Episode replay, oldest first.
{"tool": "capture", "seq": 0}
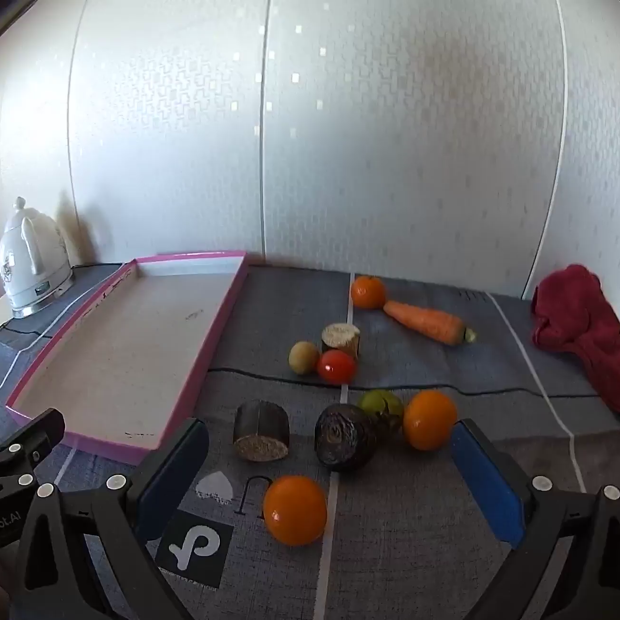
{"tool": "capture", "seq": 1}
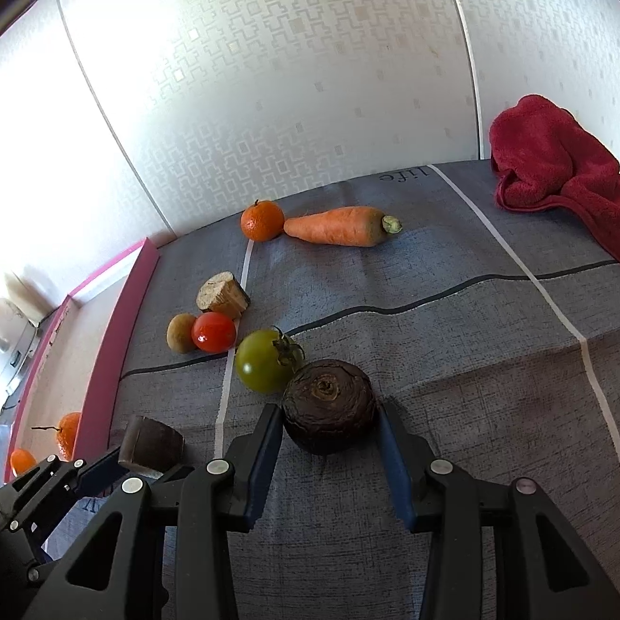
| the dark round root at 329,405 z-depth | 11.2 centimeters |
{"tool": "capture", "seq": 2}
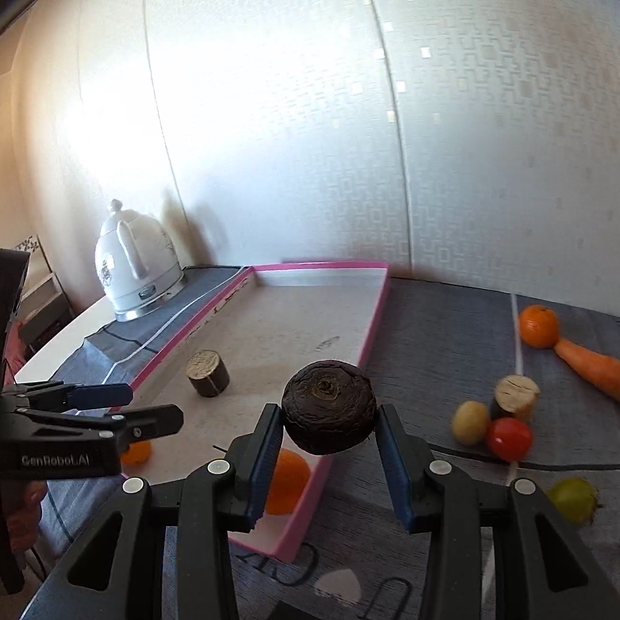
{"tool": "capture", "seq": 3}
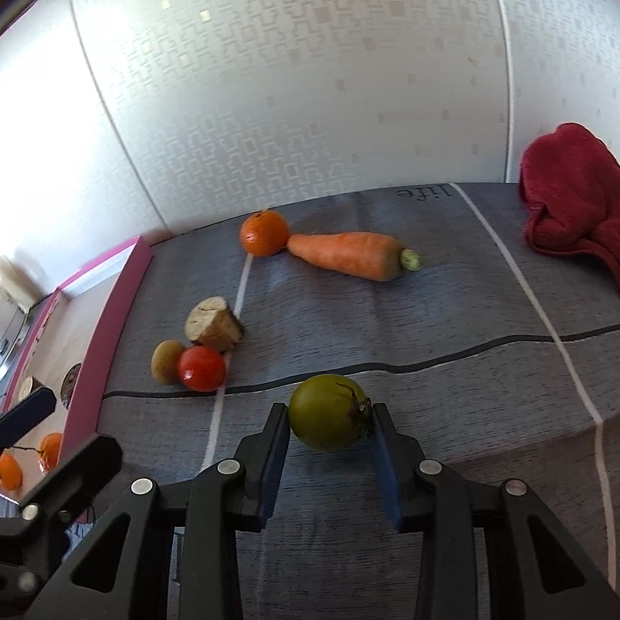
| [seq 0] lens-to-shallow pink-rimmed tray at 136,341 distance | 25.6 centimeters |
